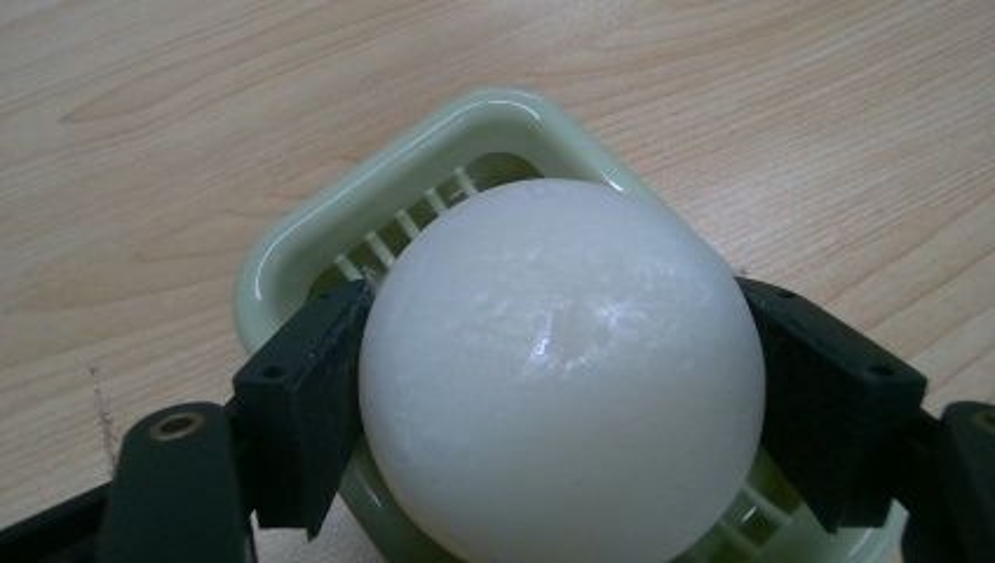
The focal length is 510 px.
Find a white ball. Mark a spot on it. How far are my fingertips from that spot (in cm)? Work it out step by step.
Where the fingertips would meet: pixel (543, 310), depth ≈ 11.2 cm
White ball: pixel (562, 362), depth ≈ 6.8 cm
Forward = object depth − fingertip depth = 6.8 − 11.2 = -4.4 cm
Right of the fingertips ≈ -0.2 cm
Down from the fingertips ≈ 0.4 cm
Distance = √(forward² + right² + down²) = √((-4.4)² + (-0.2)² + 0.4²) = 4.4 cm
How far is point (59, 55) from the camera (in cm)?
16.0
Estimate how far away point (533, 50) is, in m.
0.16
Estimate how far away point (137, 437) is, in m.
0.06
